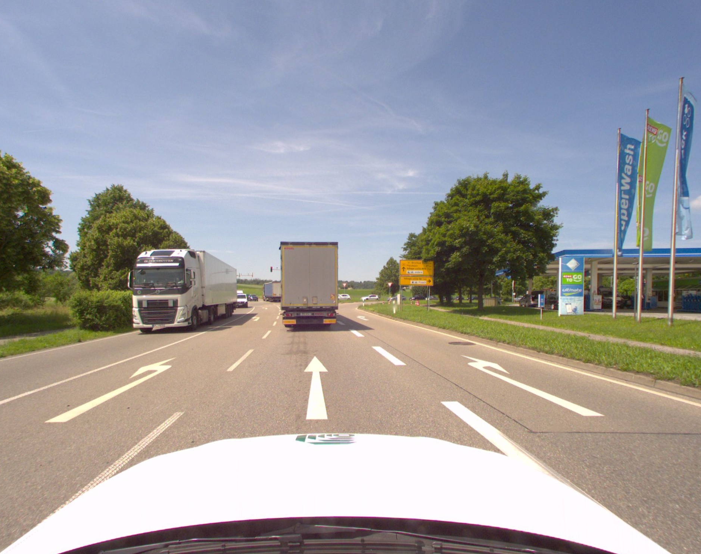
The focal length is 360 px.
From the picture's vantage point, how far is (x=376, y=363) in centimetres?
843

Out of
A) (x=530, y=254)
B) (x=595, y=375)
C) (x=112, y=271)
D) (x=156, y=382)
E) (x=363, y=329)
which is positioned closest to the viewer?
(x=156, y=382)

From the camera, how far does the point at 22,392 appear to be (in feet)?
18.2

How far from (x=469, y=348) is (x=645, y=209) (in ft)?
44.0

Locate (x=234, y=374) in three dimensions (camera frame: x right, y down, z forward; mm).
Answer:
(-2334, 1927, 6961)

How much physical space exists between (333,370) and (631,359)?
5.68 metres

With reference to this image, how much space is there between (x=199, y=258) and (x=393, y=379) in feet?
48.2

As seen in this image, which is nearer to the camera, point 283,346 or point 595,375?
point 595,375

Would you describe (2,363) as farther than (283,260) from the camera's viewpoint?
No

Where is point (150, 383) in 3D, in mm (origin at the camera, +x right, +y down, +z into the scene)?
(-3663, 1906, 6205)

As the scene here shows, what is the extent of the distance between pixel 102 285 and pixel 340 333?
25.8 meters

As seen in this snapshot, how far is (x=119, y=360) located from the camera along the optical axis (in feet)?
28.3

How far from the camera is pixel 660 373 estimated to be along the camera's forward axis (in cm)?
634

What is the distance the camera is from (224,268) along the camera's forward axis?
24954 mm

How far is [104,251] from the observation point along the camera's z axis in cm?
3375

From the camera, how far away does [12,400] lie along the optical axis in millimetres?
5068

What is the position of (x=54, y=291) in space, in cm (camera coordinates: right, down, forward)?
(-3433, 165, 3905)

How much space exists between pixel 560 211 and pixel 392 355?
25.0 meters

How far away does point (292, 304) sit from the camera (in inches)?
610

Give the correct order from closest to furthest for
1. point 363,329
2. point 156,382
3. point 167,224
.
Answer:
1. point 156,382
2. point 363,329
3. point 167,224

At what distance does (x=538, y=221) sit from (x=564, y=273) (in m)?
5.56

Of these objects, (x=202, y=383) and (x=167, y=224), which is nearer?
(x=202, y=383)

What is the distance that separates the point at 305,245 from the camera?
51.6 feet
